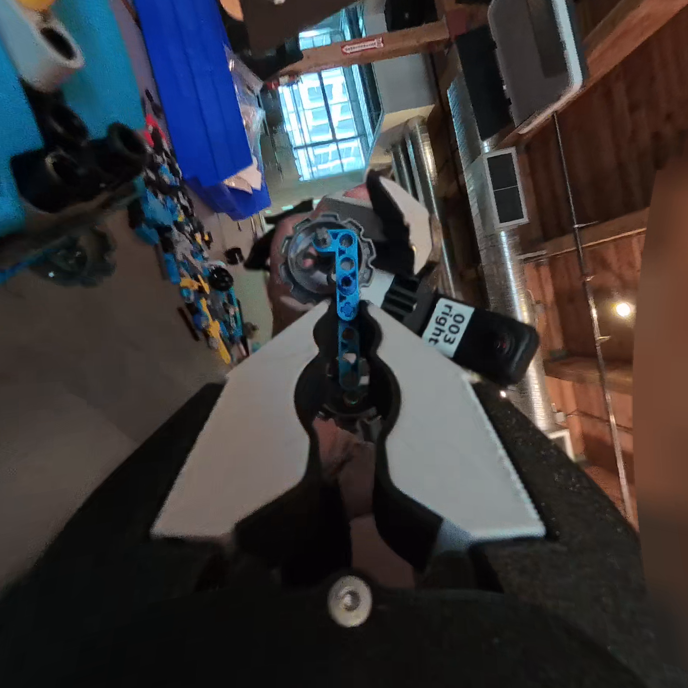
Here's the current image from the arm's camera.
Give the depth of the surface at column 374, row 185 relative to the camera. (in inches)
approx. 6.6 inches

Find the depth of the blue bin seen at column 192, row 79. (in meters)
approx. 0.541 meters

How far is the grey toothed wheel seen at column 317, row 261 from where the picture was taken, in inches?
approx. 6.0 inches

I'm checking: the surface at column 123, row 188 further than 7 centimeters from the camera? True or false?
true

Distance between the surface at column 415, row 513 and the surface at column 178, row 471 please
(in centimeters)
approx. 4.3 centimeters

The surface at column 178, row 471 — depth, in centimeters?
approx. 7.4 centimeters

